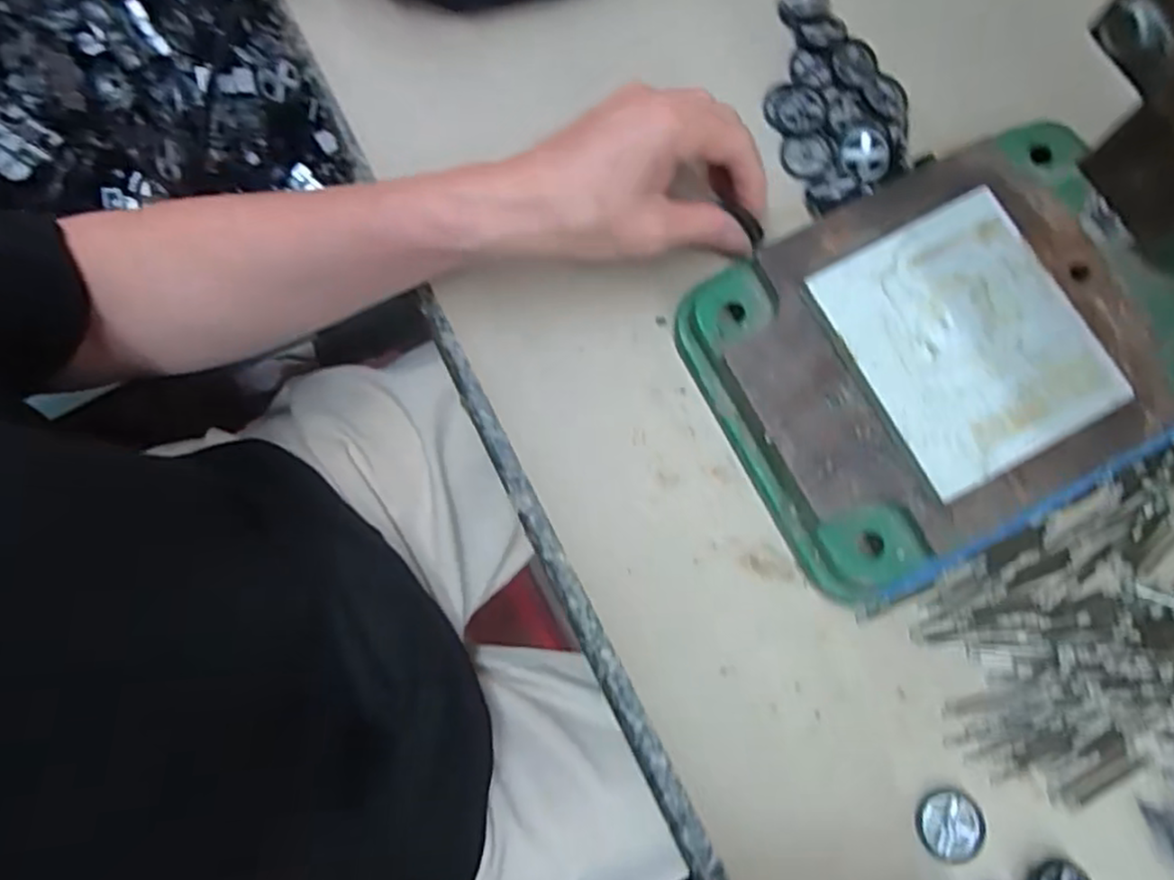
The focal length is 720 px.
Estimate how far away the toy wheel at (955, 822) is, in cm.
30.2
